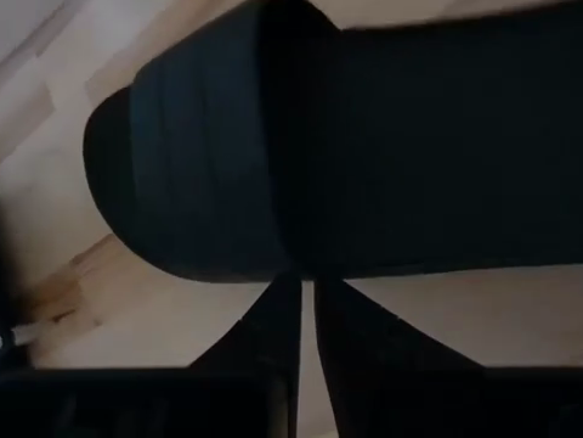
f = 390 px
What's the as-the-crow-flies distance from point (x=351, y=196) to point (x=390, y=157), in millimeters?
19 millimeters.
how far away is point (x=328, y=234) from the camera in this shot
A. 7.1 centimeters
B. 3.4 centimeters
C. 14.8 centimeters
C. 14.8 centimeters
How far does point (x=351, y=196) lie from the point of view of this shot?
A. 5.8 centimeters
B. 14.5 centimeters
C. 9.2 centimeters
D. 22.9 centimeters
B. 14.5 centimeters
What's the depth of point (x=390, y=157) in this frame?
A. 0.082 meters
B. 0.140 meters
B. 0.140 meters
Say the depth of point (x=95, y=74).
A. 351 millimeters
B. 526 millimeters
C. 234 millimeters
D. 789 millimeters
C. 234 millimeters
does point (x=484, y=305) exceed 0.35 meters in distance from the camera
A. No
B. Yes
A. No
